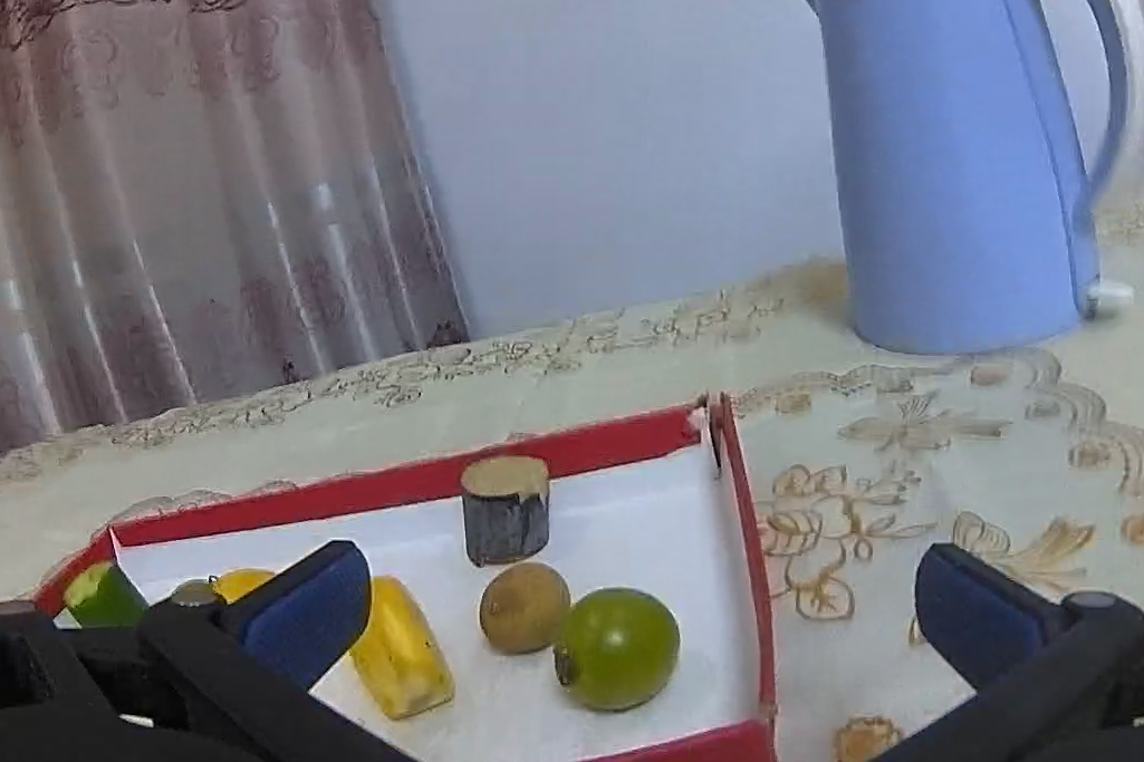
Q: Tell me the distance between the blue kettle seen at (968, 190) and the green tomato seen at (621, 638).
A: 0.300m
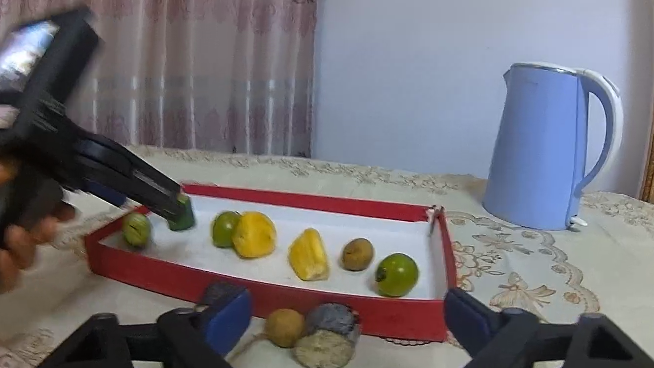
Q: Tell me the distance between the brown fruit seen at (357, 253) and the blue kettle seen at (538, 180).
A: 0.298m
